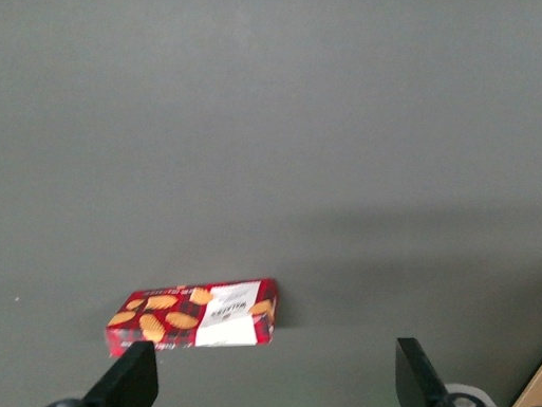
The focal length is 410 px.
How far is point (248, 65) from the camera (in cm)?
52.4
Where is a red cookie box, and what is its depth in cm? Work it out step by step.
Pixel: (228, 312)
Opposite edges: (108, 324), (275, 310)
Apparent size = sqrt((275 - 108)**2 + (324 - 310)**2) = 168 px
Actual size ~ 21.8 cm
Distance = focal length * actual size / apparent size = 410 * 21.8 / 168 = 53.2 cm
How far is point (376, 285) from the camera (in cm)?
60.3
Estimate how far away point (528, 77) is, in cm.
52.1
